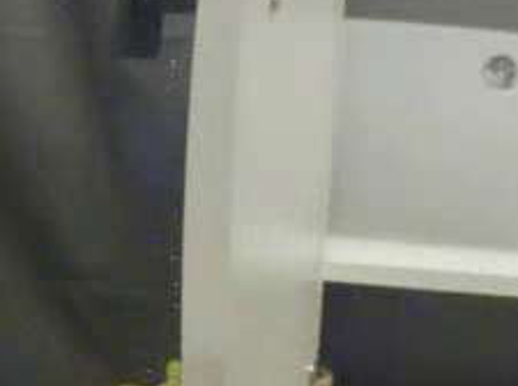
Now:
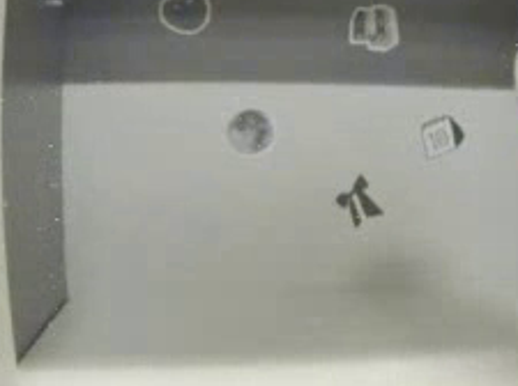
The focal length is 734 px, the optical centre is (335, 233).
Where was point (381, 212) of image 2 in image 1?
out of view
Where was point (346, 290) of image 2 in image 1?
out of view
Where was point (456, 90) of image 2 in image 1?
out of view
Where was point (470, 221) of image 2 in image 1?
out of view
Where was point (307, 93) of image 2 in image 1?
out of view
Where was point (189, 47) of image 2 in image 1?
out of view
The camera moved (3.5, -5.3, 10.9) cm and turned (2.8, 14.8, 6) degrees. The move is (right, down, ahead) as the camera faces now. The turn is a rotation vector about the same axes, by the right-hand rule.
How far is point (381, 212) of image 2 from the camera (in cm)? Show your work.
Same point in image 1: out of view, so can't triangulate
Depth ≈ 62.8 cm
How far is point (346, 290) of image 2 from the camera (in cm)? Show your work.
Same point in image 1: out of view, so can't triangulate
Depth ≈ 63.9 cm
